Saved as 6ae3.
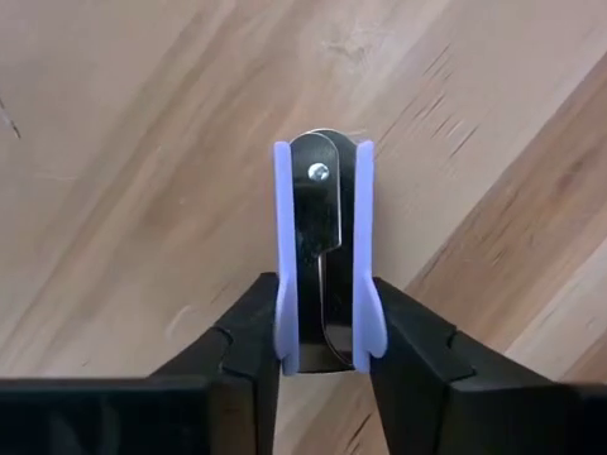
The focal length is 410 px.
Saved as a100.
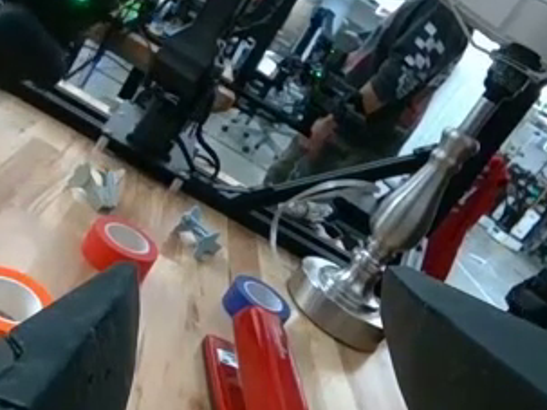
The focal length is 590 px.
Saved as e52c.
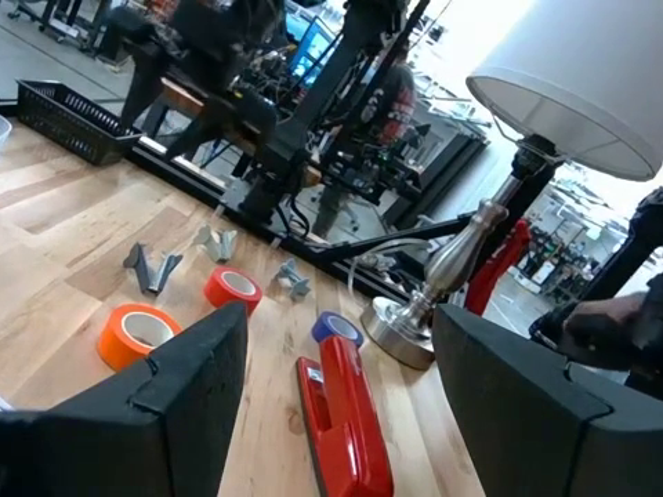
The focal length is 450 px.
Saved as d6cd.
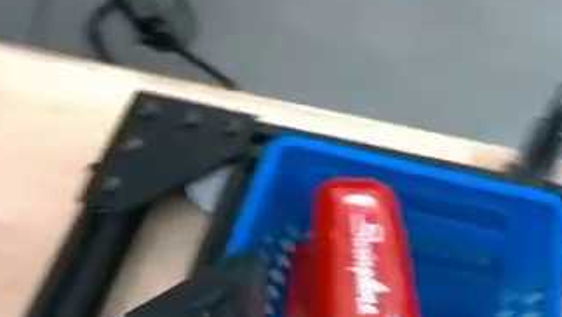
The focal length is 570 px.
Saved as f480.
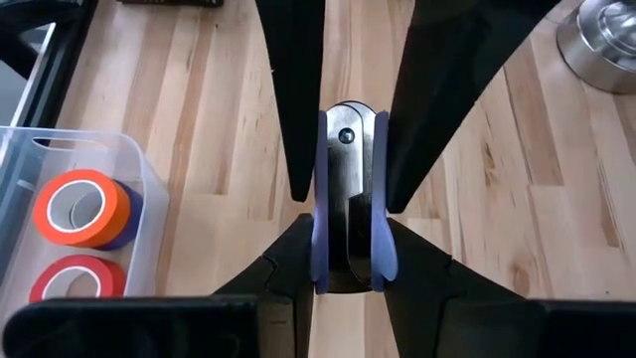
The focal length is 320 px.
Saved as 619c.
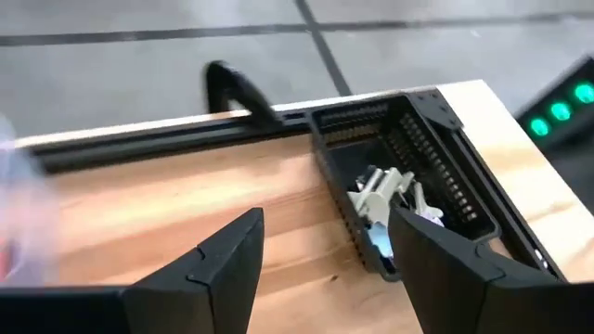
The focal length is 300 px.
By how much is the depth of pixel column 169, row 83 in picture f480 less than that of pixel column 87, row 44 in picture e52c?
159.3 inches.
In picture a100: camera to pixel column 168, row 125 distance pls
Around 29.2 inches.
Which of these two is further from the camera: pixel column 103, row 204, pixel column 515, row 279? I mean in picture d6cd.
Pixel column 103, row 204.
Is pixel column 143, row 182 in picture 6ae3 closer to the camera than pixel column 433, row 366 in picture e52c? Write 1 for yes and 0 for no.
1
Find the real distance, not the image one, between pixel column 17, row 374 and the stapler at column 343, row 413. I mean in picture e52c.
Around 9.6 inches.
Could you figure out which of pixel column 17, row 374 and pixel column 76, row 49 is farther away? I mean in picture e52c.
Pixel column 76, row 49.
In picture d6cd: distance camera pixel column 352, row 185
Around 7.6 inches.
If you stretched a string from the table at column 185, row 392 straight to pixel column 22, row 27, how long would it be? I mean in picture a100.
Around 11.3 inches.
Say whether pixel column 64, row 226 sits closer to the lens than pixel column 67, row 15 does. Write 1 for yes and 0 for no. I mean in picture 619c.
1
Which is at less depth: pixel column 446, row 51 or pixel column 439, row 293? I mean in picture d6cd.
Pixel column 439, row 293.
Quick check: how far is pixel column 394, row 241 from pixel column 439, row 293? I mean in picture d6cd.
Around 2.6 inches.
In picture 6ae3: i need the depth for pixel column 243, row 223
Around 4.1 inches.
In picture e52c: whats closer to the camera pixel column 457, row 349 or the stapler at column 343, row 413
Pixel column 457, row 349.
